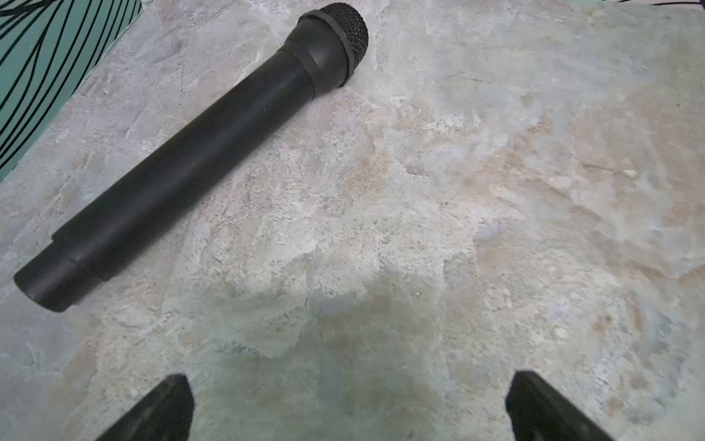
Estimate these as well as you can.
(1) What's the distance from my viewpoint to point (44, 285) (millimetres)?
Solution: Depth: 143 millimetres.
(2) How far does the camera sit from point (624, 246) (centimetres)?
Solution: It's roughly 18.6 centimetres from the lens.
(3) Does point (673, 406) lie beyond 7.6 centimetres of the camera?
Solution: yes
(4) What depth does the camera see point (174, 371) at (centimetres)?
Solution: The depth is 15.1 centimetres.
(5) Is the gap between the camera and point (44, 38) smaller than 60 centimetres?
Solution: yes
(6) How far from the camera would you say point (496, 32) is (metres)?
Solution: Its depth is about 0.287 metres.
